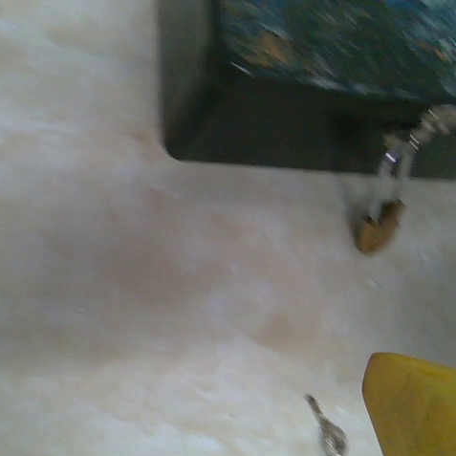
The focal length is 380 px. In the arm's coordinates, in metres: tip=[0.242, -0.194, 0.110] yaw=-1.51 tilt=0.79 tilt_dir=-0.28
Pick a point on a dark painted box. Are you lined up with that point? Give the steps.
Dark painted box: at (334, 39)
Where the gripper would land, going straight down: (111, 354)
Offset right in the image ≈ 0.073 m
Offset up in the image ≈ 0.133 m
Image right, in the arm's axes = (cos(yaw), sin(yaw)) = (cos(-1.51), sin(-1.51)) = (0.061, -0.998)
Image up, in the arm's axes = (-sin(yaw), cos(yaw)) = (0.998, 0.061)
Move = offset right × image right + offset up × image up = 0.073 × (0.061, -0.998) + 0.133 × (0.998, 0.061) = (0.137, -0.065) m
Goal = tip + move = (0.242, -0.194) + (0.137, -0.065) = (0.379, -0.259) m
Length of the move = √(0.137² + (-0.065)²) = 0.152 m
Lined up (within 0.02 m)? 0.152 ≥ 0.02, so no
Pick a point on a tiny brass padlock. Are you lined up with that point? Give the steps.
Tiny brass padlock: at (377, 228)
Where the gripper would land, going straight down: (111, 354)
Offset right in the image ≈ 0.149 m
Offset up in the image ≈ 0.072 m
Image right, in the arm's axes = (cos(yaw), sin(yaw)) = (cos(-1.51), sin(-1.51)) = (0.061, -0.998)
Image up, in the arm's axes = (-sin(yaw), cos(yaw)) = (0.998, 0.061)
Move = offset right × image right + offset up × image up = 0.149 × (0.061, -0.998) + 0.072 × (0.998, 0.061) = (0.081, -0.144) m
Goal = tip + move = (0.242, -0.194) + (0.081, -0.144) = (0.323, -0.338) m
Length of the move = √(0.081² + (-0.144)²) = 0.165 m
Lined up (within 0.02 m)? 0.165 ≥ 0.02, so no
